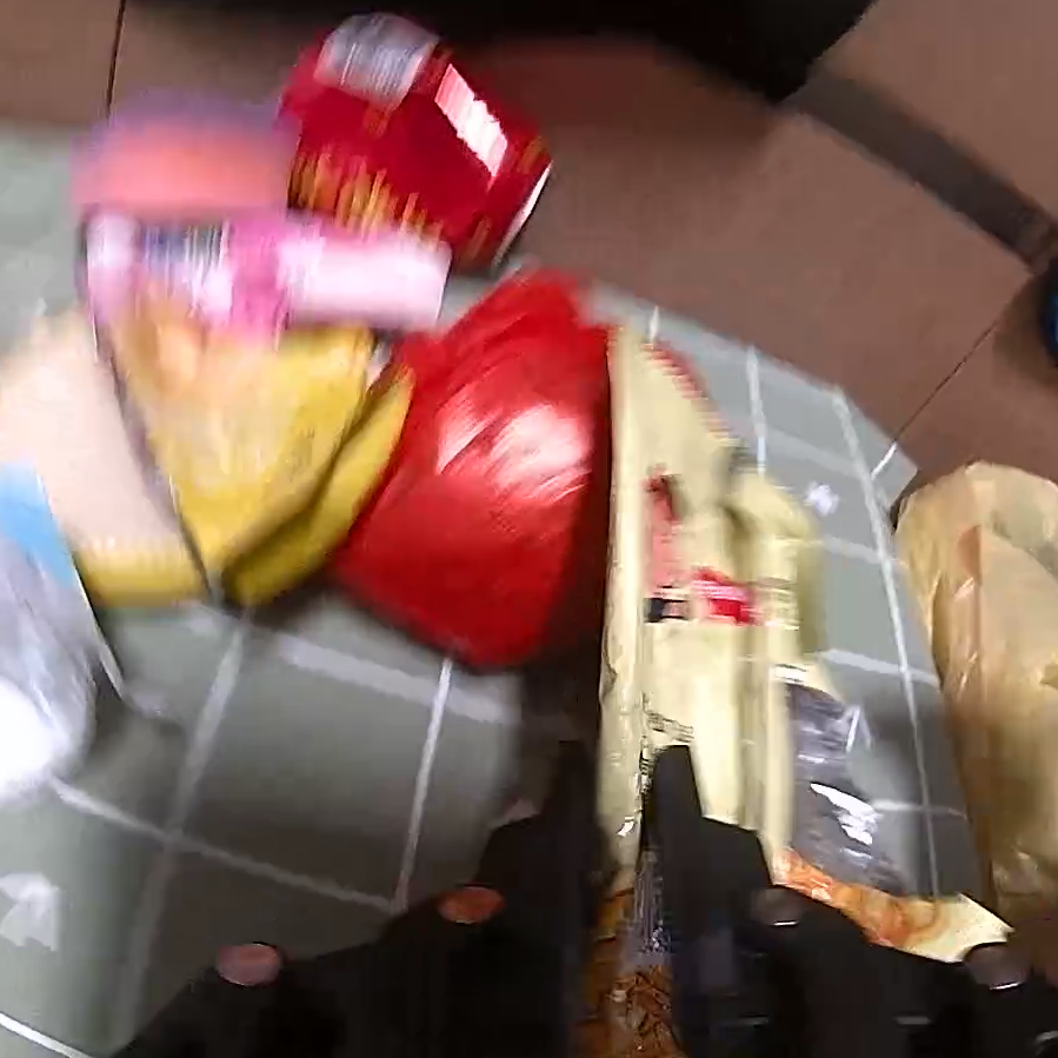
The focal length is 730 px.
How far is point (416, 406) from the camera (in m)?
0.13
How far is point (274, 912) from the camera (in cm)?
11.6
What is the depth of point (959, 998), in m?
0.07
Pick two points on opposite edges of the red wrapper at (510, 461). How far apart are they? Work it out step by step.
Actual size ≈ 8.9 cm
Endpoints: (440, 650), (575, 290)
Apparent size = √((575 - 440)² + (650 - 290)²) = 384 px
